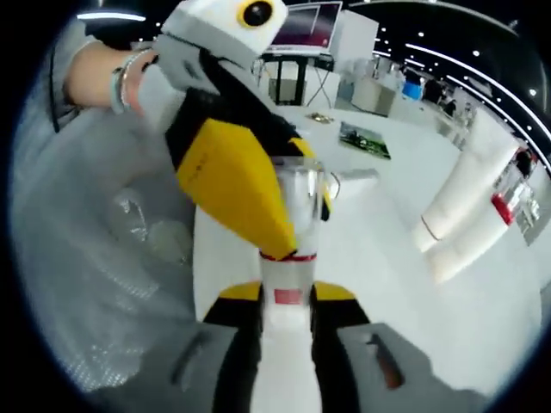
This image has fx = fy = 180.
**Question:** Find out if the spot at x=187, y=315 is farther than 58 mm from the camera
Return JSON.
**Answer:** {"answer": true}

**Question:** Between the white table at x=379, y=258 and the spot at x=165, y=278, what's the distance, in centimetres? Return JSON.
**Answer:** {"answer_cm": 23.0}

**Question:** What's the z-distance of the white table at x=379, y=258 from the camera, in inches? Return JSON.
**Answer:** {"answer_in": 7.0}

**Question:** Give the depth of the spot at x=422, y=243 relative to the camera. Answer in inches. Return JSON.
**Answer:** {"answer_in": 7.0}

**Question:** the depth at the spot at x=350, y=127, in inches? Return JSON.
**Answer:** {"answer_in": 16.7}

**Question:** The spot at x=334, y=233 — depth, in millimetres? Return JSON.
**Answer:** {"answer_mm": 198}

